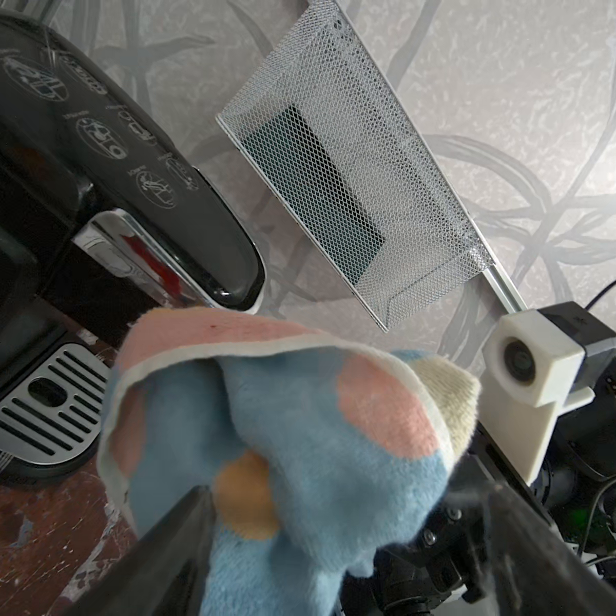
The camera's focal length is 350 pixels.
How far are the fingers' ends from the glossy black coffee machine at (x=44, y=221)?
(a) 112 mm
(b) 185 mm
(b)
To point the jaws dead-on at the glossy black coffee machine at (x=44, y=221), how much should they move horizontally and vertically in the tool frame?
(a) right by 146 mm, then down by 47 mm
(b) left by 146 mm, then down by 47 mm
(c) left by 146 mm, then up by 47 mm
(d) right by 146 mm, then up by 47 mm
(c)
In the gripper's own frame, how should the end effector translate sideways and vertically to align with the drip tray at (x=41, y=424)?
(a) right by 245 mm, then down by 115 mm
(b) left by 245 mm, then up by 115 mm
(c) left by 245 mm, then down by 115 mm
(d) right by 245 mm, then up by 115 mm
(c)
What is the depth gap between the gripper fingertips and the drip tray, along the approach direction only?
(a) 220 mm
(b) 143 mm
(b)
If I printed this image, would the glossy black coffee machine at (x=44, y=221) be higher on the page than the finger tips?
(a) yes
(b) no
(a)
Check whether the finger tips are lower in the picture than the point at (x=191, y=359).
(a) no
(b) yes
(b)
